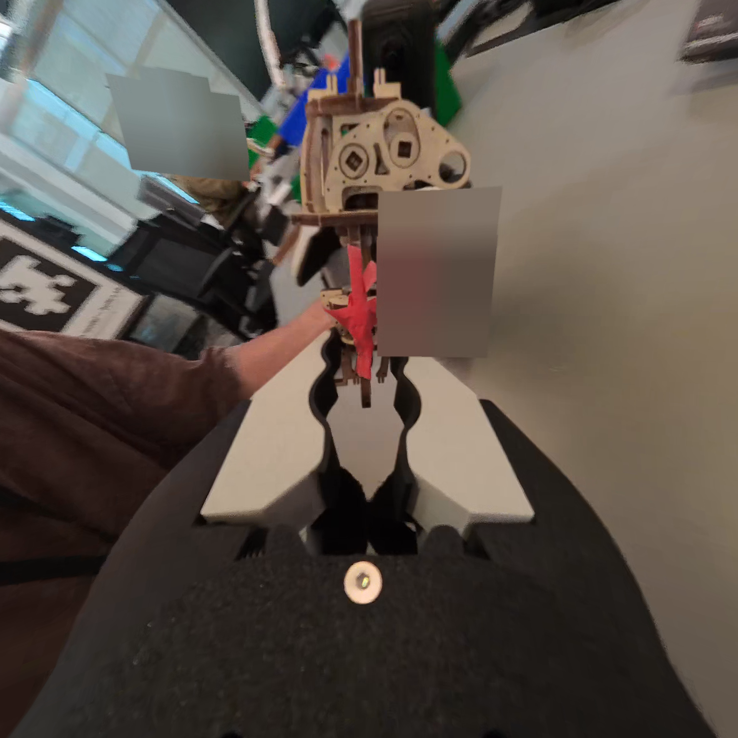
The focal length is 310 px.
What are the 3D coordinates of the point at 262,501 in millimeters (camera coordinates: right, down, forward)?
(-23, 28, 66)

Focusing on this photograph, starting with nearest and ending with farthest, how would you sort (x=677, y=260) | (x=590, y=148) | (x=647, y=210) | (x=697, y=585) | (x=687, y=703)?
(x=687, y=703)
(x=697, y=585)
(x=677, y=260)
(x=647, y=210)
(x=590, y=148)

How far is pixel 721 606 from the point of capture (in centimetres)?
12.1

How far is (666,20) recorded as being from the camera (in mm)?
275

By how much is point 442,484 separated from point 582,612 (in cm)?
2.9

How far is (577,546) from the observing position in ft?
0.191

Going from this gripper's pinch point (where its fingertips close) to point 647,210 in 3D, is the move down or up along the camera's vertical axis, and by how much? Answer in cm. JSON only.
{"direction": "up", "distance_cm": 9.3}

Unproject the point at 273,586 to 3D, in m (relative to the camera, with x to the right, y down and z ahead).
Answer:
(-0.015, 0.034, 0.049)

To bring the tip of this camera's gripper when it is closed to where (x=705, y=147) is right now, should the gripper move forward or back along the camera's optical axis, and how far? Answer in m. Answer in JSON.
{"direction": "forward", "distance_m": 0.051}

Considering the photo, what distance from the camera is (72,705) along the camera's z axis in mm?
41

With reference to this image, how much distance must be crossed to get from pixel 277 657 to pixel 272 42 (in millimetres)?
2588

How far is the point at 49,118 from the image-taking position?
3.634 m

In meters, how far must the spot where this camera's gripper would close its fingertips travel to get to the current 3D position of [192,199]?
2.241

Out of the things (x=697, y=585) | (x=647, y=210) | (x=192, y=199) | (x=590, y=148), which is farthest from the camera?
(x=192, y=199)

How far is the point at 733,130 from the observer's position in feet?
0.643

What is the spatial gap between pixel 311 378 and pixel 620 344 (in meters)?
0.191

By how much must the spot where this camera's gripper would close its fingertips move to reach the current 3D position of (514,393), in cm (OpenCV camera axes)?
(10.3, 3.3, 6.6)

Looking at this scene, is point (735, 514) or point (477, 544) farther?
point (735, 514)

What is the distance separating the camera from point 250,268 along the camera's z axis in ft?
6.695

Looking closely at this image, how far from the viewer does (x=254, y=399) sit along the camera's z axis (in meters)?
0.094

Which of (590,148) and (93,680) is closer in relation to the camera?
(93,680)

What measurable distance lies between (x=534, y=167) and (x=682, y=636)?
14.29 inches

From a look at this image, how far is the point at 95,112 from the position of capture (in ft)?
12.209

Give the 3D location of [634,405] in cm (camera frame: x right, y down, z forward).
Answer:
(14.5, 2.0, 16.9)

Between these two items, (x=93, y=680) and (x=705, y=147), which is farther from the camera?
(x=705, y=147)

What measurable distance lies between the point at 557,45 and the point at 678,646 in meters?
0.574

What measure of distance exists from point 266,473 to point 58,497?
1.198ft
